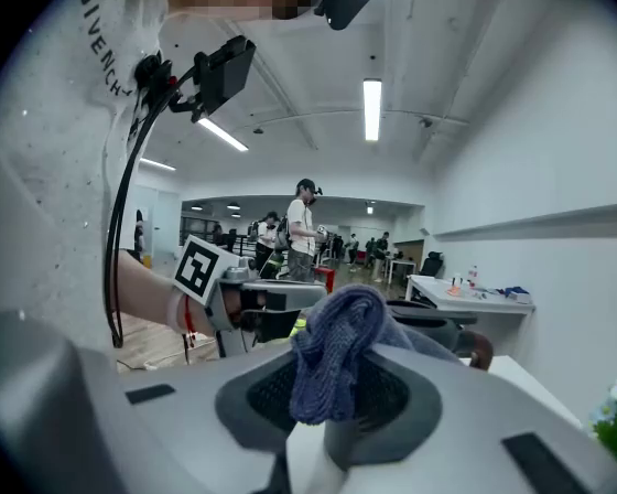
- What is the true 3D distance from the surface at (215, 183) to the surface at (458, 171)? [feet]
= 21.1
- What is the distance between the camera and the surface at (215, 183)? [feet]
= 16.8
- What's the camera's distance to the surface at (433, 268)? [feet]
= 8.7
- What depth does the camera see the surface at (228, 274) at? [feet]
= 0.6
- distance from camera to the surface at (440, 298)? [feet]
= 3.0
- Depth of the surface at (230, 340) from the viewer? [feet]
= 0.7
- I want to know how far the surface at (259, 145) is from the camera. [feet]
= 14.5
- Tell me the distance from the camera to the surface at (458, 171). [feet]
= 6.5
